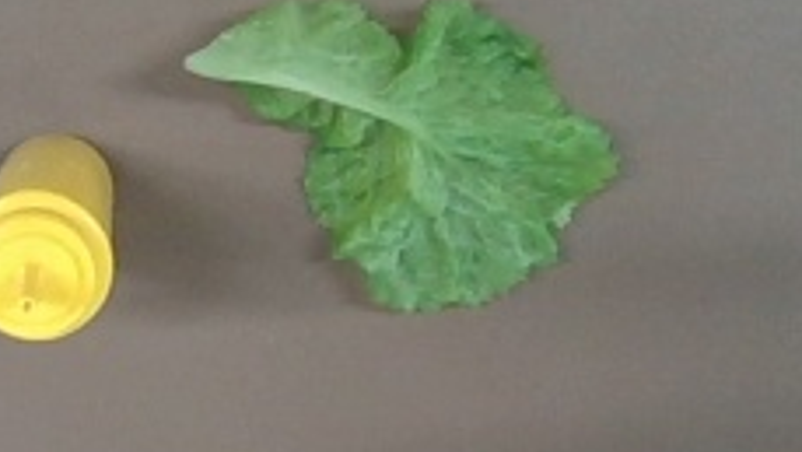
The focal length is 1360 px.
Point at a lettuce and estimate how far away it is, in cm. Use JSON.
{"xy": [446, 176], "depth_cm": 53.3}
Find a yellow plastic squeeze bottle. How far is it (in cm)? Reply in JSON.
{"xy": [40, 236], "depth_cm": 40.8}
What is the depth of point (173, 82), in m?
0.54
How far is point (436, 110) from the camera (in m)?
0.53
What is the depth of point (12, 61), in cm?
54.0
